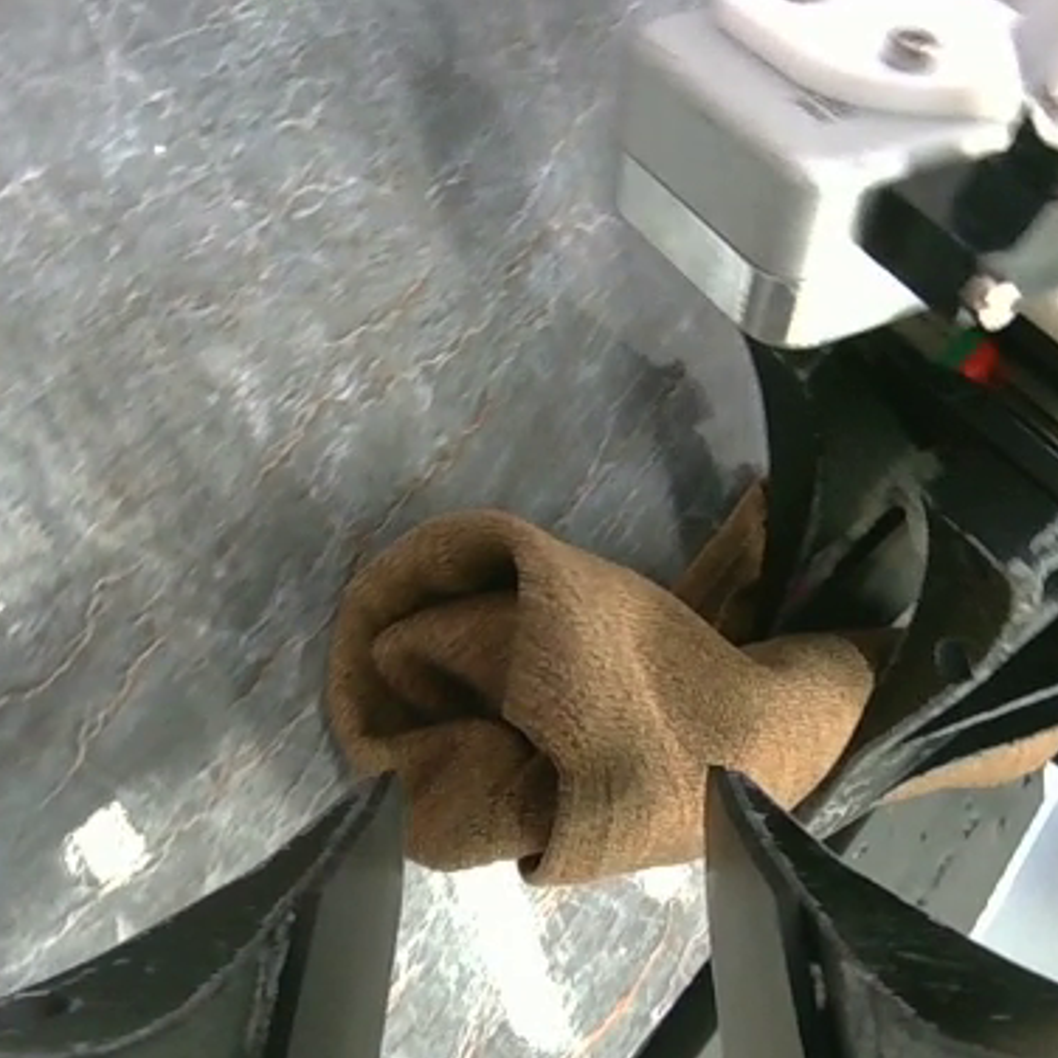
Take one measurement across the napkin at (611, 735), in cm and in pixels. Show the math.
True span ≈ 4.9 cm
Endpoints: (599, 558), (621, 872)
Span in the image = √((621 - 599)² + (872 - 558)²) = 315 px
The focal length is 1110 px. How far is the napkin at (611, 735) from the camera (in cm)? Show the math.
Depth = focal length · true span / span in the image = 1110 · 4.9 / 315 = 17.3 cm
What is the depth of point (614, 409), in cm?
22.1
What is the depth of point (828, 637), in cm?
22.4
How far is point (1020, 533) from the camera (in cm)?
16.1
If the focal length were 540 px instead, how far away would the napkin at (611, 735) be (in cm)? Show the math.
Depth = focal length · true span / span in the image = 540 · 4.9 / 315 = 8.4 cm
